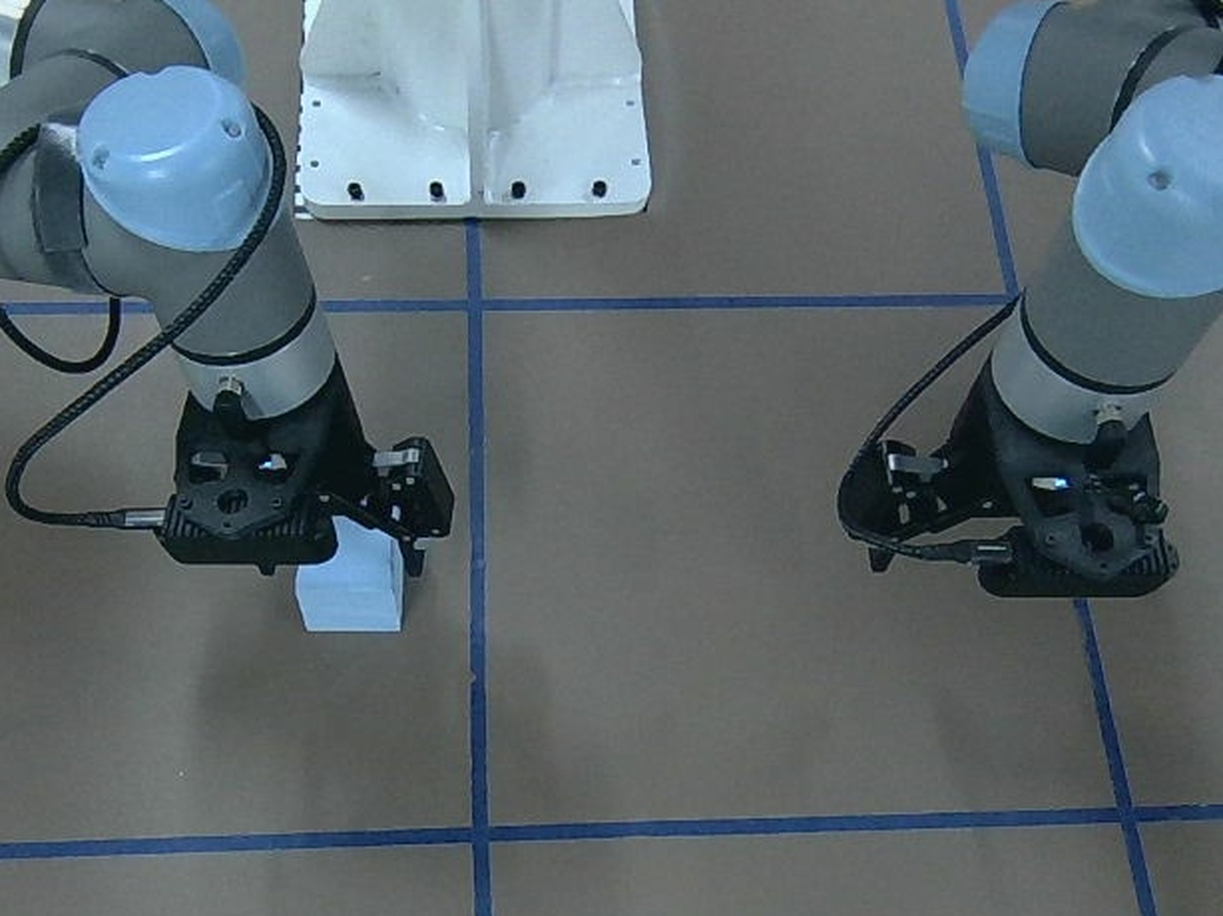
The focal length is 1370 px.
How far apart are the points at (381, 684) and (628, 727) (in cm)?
15.9
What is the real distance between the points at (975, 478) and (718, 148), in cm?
50.9
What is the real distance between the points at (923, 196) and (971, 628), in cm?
36.9
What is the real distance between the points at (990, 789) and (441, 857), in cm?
34.4
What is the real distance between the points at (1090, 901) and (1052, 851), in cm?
3.6
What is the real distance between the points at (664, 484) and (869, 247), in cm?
26.7
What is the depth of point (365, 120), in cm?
104.9
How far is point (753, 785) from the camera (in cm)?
85.5
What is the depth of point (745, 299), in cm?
101.0
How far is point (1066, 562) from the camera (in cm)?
61.4
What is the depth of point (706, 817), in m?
0.84
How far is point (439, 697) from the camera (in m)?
0.87
